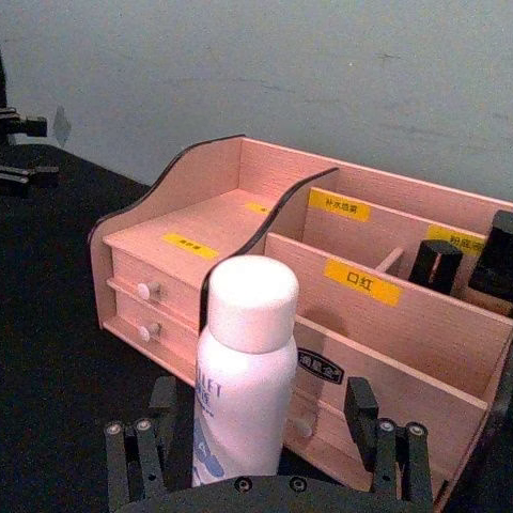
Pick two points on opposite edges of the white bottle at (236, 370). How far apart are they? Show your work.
Real size ≈ 4.2 cm
Edge pixels: (195, 369), (295, 373)
Size in pixels = √((295 - 195)² + (373 - 369)²) = 100 px
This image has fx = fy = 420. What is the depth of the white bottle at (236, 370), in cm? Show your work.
Distance = focal length × real size / size in pixels = 420 × 4.2 / 100 = 17.6 cm
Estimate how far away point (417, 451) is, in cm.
12.9
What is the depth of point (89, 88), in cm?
70.4
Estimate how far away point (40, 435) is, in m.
0.26
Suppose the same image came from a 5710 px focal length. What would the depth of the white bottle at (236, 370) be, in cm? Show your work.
Distance = focal length × real size / size in pixels = 5710 × 4.2 / 100 = 239.8 cm
